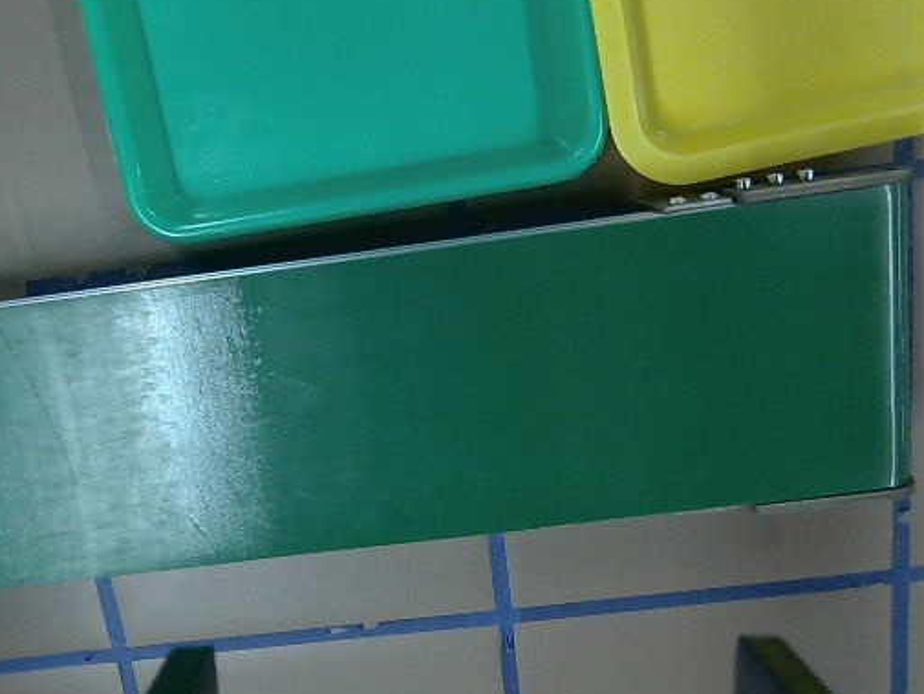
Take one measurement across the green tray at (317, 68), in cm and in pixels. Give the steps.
Real size ≈ 24.8 cm
Edge pixels: (99, 82), (588, 8)
Size in the image = √((588 - 99)² + (82 - 8)²) = 495 px
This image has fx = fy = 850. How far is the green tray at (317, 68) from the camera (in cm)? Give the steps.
Depth = focal length × real size / size in the image = 850 × 24.8 / 495 = 42.6 cm
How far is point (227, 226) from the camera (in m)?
0.447
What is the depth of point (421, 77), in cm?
44.6
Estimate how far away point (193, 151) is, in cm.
45.9
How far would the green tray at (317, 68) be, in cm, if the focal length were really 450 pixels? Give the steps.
Depth = focal length × real size / size in the image = 450 × 24.8 / 495 = 22.5 cm
